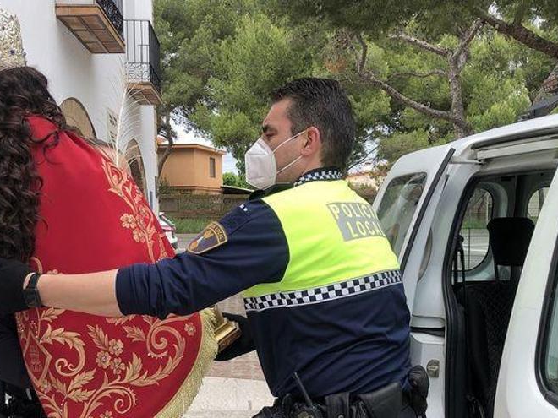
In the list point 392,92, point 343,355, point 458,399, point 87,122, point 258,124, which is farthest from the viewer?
point 258,124

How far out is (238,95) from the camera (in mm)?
19454

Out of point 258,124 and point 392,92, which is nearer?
point 392,92

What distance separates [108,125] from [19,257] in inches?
43.8

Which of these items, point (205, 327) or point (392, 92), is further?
point (392, 92)

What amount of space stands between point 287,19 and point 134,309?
8044 millimetres

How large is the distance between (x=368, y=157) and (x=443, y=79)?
5359 mm

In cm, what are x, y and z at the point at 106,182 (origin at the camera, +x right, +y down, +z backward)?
(-48, -7, -157)

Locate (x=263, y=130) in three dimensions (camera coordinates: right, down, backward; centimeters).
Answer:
(-5, -26, -185)

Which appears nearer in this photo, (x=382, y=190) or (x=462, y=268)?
(x=462, y=268)

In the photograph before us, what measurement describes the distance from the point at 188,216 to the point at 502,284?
2293cm

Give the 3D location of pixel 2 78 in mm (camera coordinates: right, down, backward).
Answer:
(-775, -368, -1575)

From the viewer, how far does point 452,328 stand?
2116 millimetres

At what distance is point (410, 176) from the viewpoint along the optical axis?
260 cm

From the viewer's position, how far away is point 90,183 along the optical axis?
153 centimetres

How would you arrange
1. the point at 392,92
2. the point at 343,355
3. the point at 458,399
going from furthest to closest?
the point at 392,92 > the point at 458,399 > the point at 343,355

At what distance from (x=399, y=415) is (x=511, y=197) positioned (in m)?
1.76

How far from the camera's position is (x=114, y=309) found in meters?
1.41

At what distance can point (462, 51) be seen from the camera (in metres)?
11.6

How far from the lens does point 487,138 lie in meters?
2.00

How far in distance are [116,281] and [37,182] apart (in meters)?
0.36

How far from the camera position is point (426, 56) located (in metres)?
16.9

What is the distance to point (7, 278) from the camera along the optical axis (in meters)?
1.41
